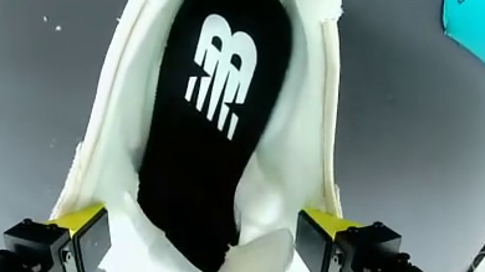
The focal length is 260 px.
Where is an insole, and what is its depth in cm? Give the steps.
Location: (225, 58)
Opposite edges: (154, 106), (261, 137)
Apparent size = √((261 − 154)² + (137 − 106)²) = 111 px
Real size ≈ 5.6 cm
Distance from the camera = focal length × real size / apparent size = 260 × 5.6 / 111 = 13.1 cm
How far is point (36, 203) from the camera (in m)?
0.21
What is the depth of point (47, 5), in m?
0.15
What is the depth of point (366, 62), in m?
0.15
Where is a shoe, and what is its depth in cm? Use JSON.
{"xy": [236, 136], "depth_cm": 13.3}
